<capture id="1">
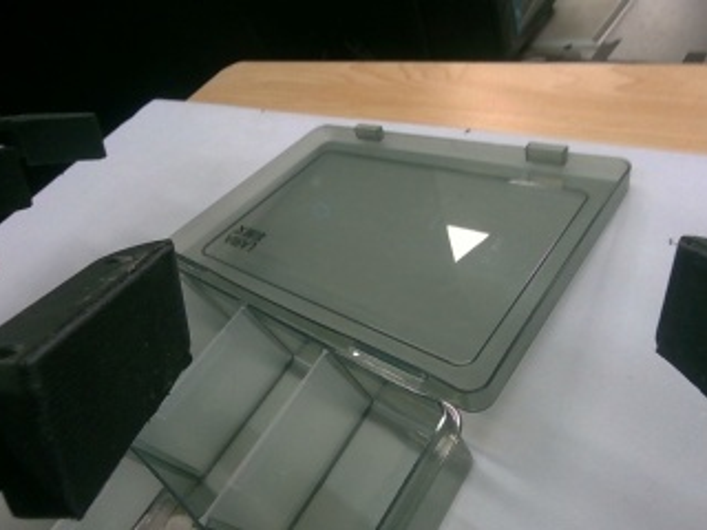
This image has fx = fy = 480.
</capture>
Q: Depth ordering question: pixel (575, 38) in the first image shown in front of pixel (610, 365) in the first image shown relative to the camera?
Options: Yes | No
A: No
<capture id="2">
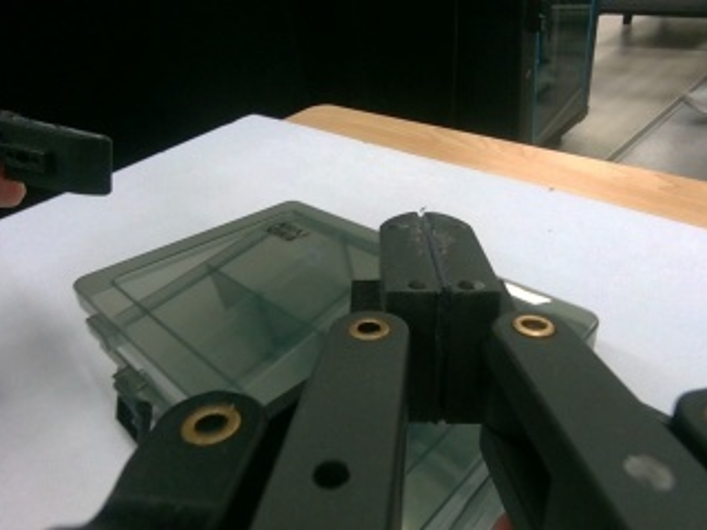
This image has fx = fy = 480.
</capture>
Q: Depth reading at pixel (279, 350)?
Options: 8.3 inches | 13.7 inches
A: 8.3 inches
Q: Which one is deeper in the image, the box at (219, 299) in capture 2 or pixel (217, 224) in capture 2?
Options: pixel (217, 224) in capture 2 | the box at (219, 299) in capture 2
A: pixel (217, 224) in capture 2
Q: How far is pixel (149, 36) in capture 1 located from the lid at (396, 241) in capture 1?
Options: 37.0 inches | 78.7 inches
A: 37.0 inches
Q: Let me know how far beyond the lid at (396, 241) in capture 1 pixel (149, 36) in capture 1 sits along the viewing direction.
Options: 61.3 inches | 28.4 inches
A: 28.4 inches
